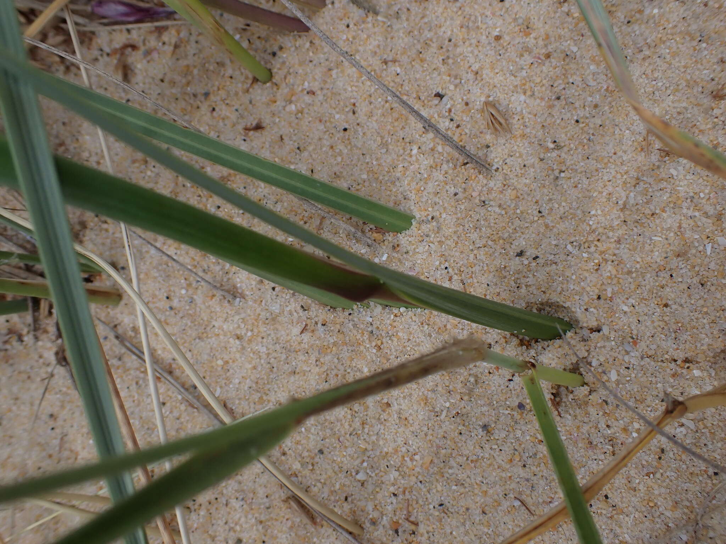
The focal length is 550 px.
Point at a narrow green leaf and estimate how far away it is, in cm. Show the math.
Pixel: (242, 162)
Edge pixels: (38, 74), (410, 225)
Apparent span = √((410 − 38)² + (225 − 74)²) = 401 px
True span ≈ 7.5 cm
Depth = focal length × true span / apparent span = 550 × 7.5 / 401 = 10.3 cm
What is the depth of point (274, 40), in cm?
12.7
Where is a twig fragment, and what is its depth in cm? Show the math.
Pixel: (110, 78)
Edge pixels: (25, 37), (200, 131)
Apparent span = √((200 − 25)² + (131 − 37)²) = 199 px
True span ≈ 4.3 cm
Depth = focal length × true span / apparent span = 550 × 4.3 / 199 = 11.9 cm
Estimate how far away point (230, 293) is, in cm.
12.9
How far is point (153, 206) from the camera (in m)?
0.06
